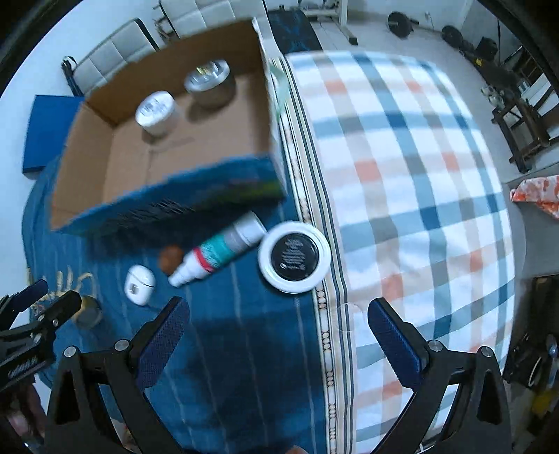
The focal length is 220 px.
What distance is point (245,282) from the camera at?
The depth is 24.1 centimetres.

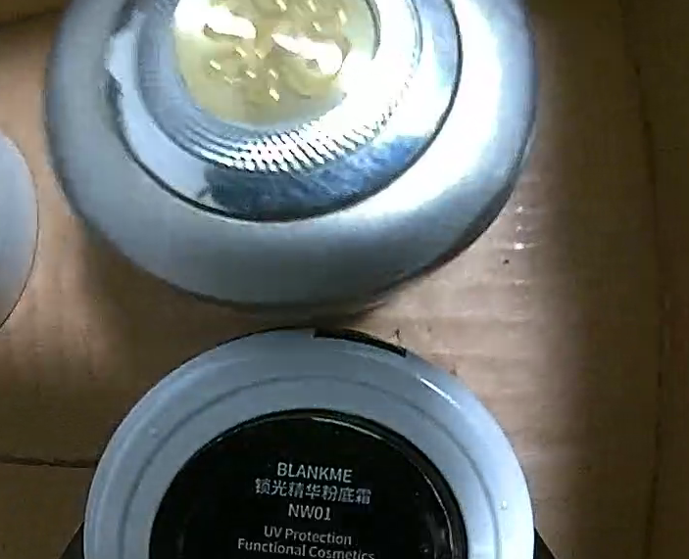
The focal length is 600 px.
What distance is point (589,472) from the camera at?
The depth is 11.9 centimetres.

